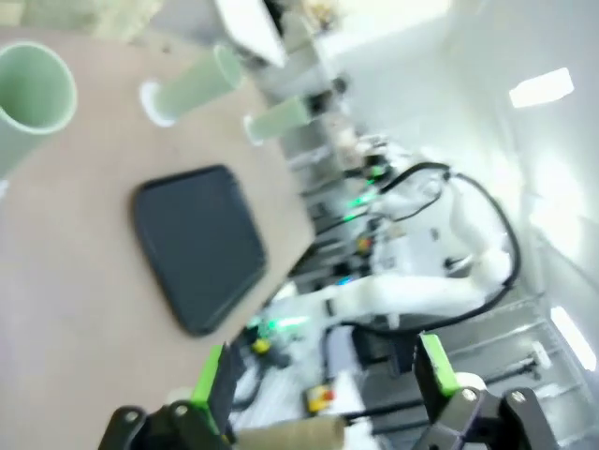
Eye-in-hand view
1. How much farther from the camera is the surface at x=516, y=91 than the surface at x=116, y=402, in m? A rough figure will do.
2.7 m.
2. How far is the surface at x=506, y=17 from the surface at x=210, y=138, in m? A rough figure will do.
3.5 m.
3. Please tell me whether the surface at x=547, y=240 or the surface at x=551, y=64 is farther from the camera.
The surface at x=547, y=240.
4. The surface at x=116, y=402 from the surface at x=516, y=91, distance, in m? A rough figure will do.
4.1 m.
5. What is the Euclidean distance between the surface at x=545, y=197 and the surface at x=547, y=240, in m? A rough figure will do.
0.6 m.
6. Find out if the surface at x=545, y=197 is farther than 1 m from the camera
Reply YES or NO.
YES.
